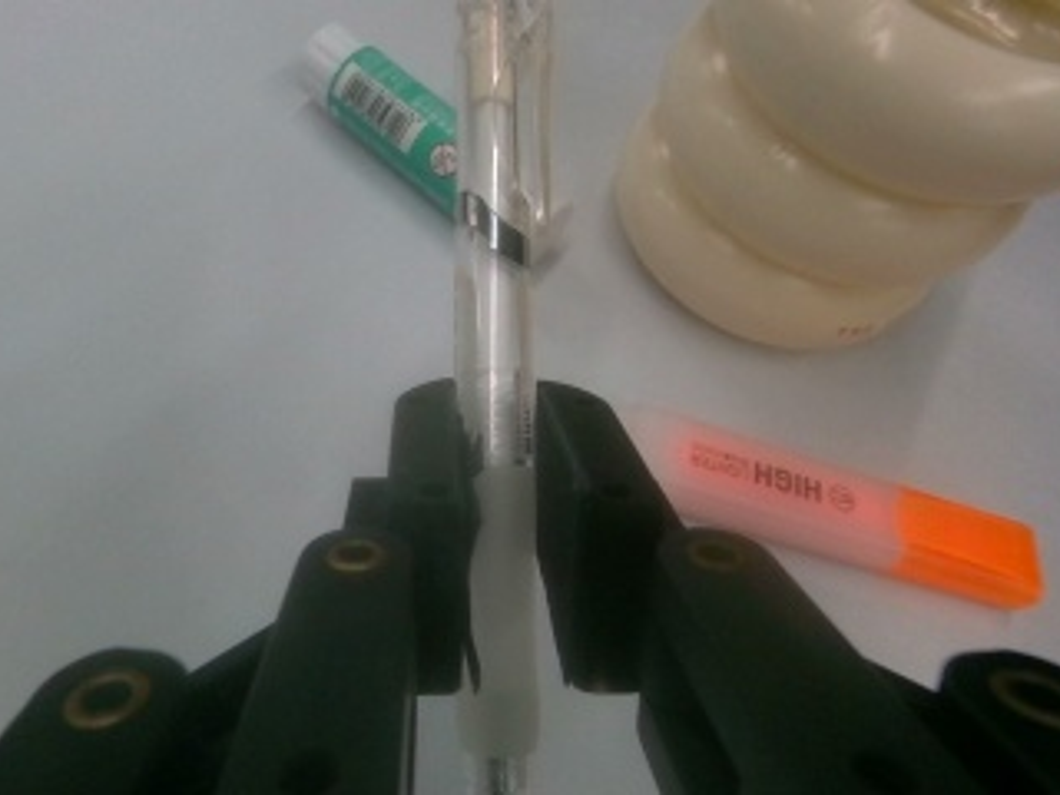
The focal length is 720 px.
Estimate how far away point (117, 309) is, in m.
0.194
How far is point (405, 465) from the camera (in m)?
0.084
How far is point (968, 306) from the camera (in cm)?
24.6
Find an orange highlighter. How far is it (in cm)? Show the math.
Location: (746, 488)
Edges: (818, 550), (842, 471)
Apparent size = √((842 − 818)² + (550 − 471)²) = 83 px
Actual size ≈ 2.3 cm
Depth = focal length × actual size / apparent size = 720 × 2.3 / 83 = 20.0 cm
